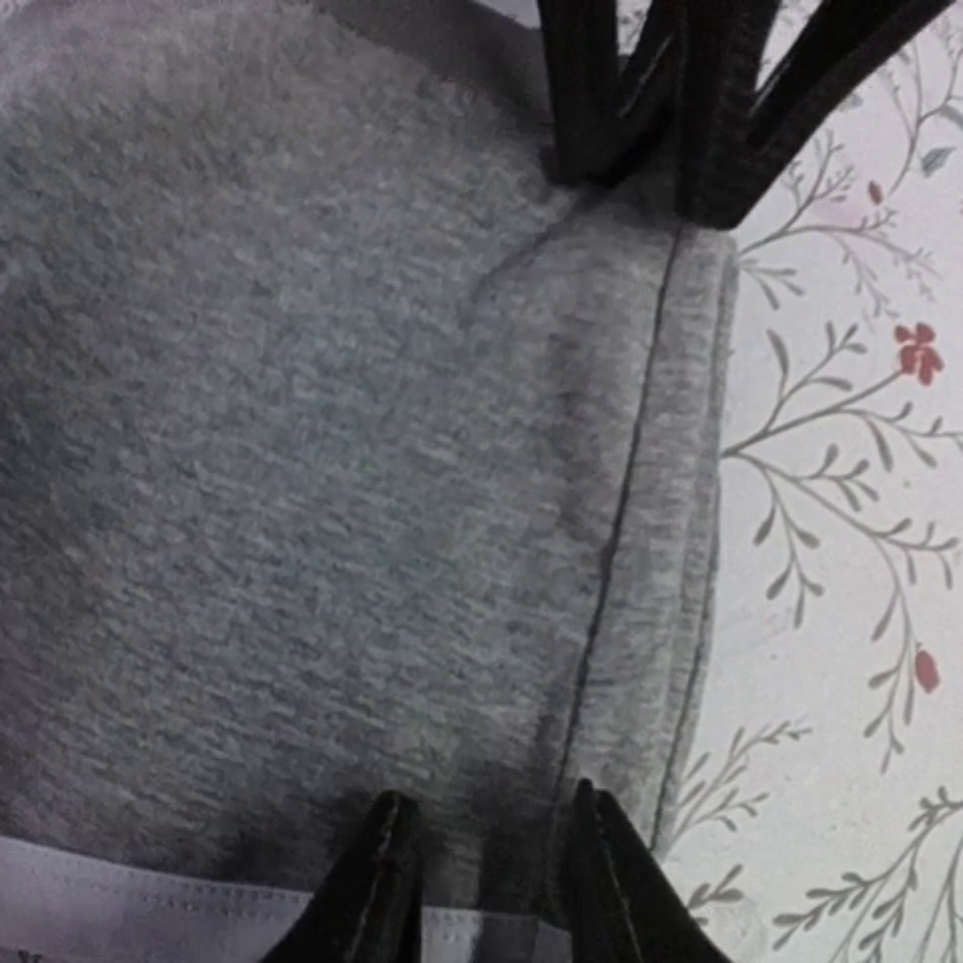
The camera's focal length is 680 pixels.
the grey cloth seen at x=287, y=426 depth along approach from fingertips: 4cm.
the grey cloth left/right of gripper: Left.
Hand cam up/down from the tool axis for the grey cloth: Up.
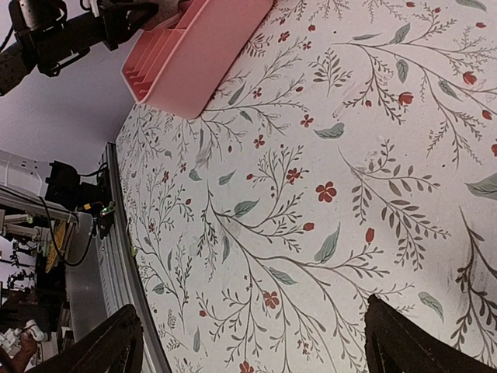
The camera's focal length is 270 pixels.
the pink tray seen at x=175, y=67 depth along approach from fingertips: 26cm.
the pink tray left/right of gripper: Left.
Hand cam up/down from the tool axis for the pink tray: Up.
